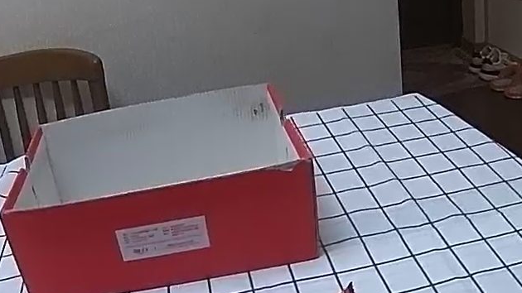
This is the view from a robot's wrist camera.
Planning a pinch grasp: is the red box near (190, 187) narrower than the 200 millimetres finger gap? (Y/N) N
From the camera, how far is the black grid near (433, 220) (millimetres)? Around 604 millimetres.
